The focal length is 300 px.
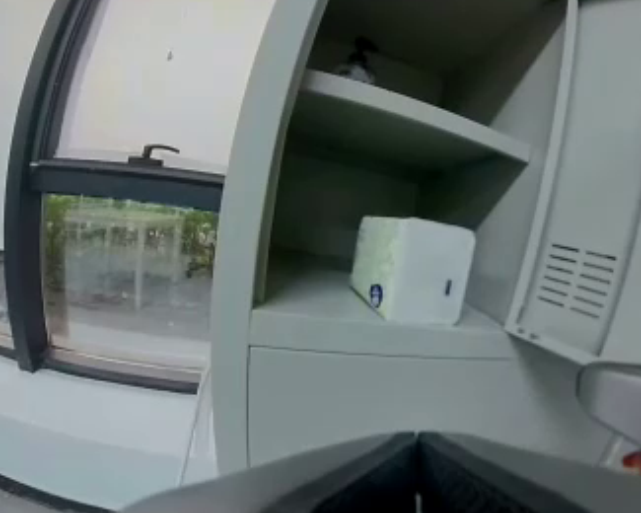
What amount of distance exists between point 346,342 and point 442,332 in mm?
86

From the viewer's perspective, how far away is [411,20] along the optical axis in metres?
0.407

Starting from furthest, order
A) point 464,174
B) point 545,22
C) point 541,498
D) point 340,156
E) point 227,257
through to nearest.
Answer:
1. point 340,156
2. point 464,174
3. point 545,22
4. point 227,257
5. point 541,498

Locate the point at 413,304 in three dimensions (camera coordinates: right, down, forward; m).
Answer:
(0.075, 0.040, 0.233)

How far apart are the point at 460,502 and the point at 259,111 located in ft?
0.803

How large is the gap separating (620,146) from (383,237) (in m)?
0.231

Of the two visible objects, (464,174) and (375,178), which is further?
(375,178)

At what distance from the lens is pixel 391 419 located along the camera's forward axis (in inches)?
9.78

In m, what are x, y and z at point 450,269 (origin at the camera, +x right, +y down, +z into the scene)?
(0.106, 0.010, 0.229)

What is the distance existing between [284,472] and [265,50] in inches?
9.79

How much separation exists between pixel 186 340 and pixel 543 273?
113.6cm

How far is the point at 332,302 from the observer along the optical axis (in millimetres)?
278

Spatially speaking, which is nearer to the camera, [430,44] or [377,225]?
[377,225]

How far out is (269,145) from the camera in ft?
0.702

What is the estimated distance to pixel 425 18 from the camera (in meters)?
0.388

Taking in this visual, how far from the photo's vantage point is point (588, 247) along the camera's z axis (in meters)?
0.192

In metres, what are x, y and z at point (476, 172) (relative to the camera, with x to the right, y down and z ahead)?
(0.224, -0.131, 0.395)

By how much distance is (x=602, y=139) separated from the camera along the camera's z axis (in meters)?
0.185

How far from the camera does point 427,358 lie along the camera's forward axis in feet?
0.792

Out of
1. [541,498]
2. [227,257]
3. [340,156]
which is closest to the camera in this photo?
[541,498]

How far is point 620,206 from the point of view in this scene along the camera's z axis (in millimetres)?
167

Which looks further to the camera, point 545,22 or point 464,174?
point 464,174

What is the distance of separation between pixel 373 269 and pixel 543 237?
0.561 ft
